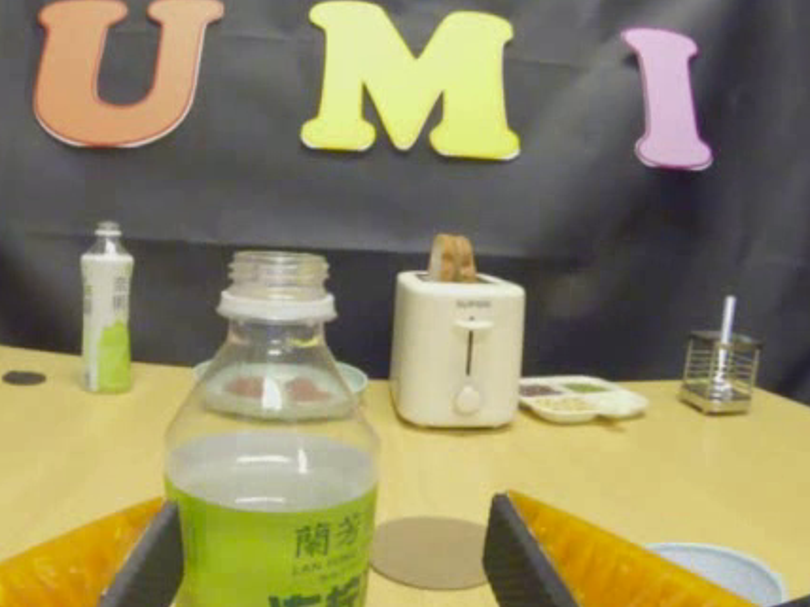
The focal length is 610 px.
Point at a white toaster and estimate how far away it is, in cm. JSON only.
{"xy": [457, 318], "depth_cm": 58.1}
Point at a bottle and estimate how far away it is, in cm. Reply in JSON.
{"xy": [273, 441], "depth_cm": 13.5}
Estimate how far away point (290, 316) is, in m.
0.14
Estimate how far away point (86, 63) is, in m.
0.85
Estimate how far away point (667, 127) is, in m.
0.92
